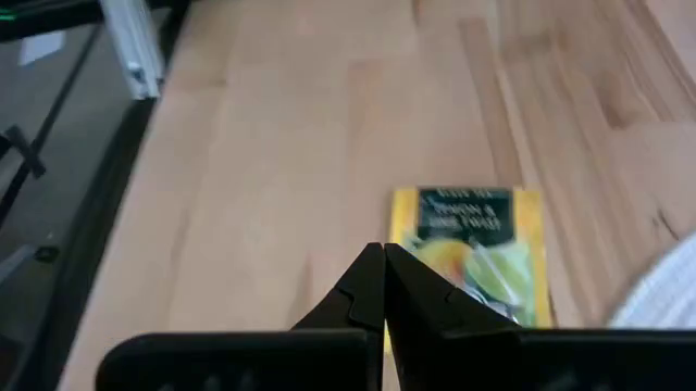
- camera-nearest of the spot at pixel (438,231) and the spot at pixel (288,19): the spot at pixel (438,231)
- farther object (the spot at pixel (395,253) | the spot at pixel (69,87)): the spot at pixel (69,87)
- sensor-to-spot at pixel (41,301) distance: 7.4 inches
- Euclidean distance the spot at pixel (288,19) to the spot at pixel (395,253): 9.1 inches
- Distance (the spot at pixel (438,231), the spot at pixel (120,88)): 10.1 inches
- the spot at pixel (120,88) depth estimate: 10.3 inches
